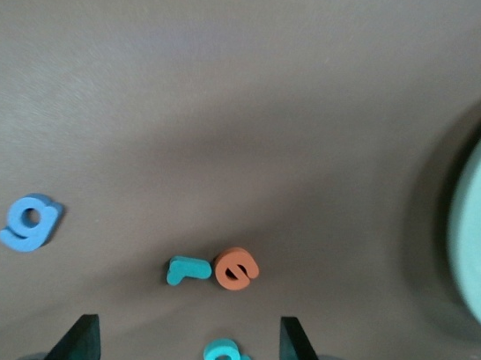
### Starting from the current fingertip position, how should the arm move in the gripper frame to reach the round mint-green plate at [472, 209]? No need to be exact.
Using the gripper's own axes, the move from the fingertips to the round mint-green plate is 171 mm right, 50 mm up and 51 mm forward.

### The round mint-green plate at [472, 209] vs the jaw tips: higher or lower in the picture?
The round mint-green plate at [472, 209] is higher in the picture.

